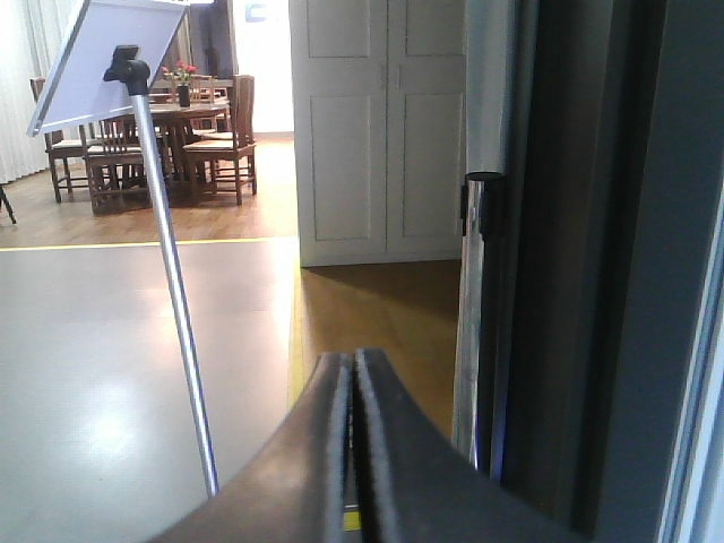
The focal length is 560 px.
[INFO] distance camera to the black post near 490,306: 0.971 metres.
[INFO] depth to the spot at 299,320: 2.400 metres.
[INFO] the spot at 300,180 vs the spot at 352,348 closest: The spot at 352,348.
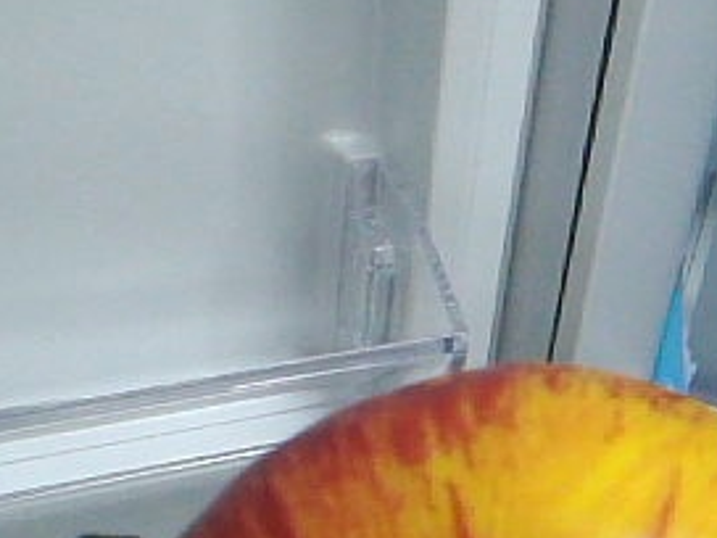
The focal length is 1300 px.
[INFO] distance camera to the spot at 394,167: 0.350 metres.
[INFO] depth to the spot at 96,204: 0.351 metres.
